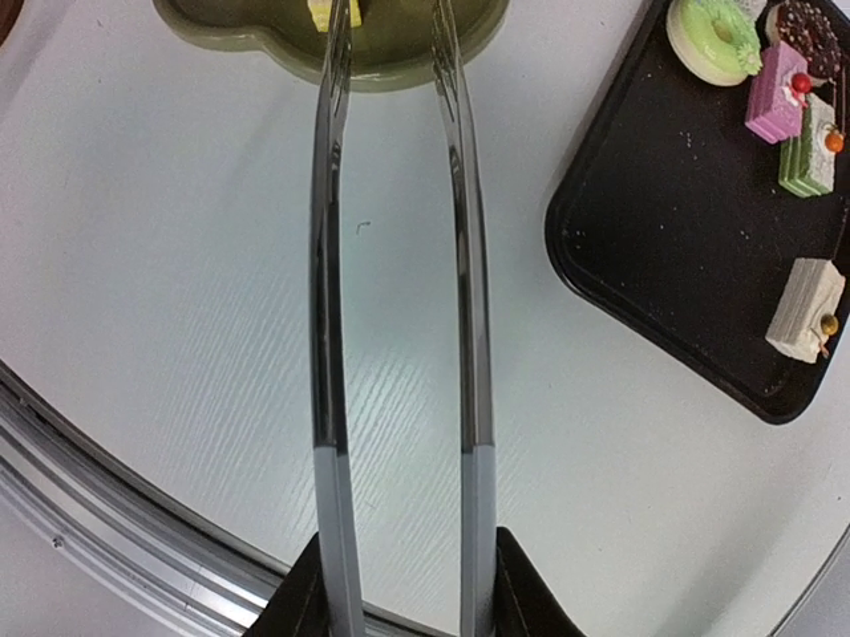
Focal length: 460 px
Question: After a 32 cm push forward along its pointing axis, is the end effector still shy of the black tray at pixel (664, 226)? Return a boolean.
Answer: False

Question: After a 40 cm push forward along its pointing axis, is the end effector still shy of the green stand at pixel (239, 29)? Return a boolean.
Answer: False

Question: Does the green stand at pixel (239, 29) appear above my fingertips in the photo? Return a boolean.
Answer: True.

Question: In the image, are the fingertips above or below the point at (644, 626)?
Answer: Above.

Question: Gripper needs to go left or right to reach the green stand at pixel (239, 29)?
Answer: Left.

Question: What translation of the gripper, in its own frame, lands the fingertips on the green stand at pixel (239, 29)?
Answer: Left by 10.3 cm / up by 14.6 cm / forward by 22.0 cm.

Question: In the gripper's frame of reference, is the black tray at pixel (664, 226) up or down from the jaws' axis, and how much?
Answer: Up by 3.0 cm.

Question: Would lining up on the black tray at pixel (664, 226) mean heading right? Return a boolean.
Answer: True

